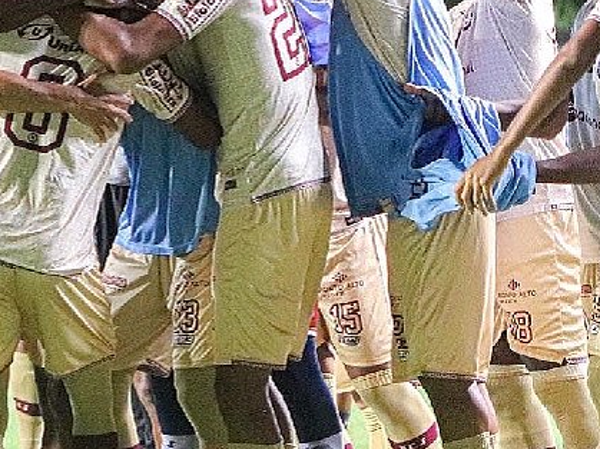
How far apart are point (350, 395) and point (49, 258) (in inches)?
224

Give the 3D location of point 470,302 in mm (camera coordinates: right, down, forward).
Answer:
(557, 255, 15708)

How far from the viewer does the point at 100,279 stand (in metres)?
15.8

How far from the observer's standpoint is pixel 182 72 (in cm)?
1591

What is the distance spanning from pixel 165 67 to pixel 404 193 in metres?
0.93

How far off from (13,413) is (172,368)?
45.0 ft

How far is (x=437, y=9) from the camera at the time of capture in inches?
629

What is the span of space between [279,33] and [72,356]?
131 centimetres

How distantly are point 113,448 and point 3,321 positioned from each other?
0.63 metres

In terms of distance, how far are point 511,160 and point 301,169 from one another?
703 millimetres

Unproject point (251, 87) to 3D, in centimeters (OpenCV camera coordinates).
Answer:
(-16, -45, 1575)

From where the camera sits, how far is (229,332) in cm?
1567

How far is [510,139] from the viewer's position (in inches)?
595

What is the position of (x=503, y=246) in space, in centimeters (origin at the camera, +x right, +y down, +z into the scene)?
(73, 8, 1717)

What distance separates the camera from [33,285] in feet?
50.3

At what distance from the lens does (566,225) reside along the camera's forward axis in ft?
56.6

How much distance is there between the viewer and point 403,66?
51.8 feet

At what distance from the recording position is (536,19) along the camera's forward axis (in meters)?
17.3
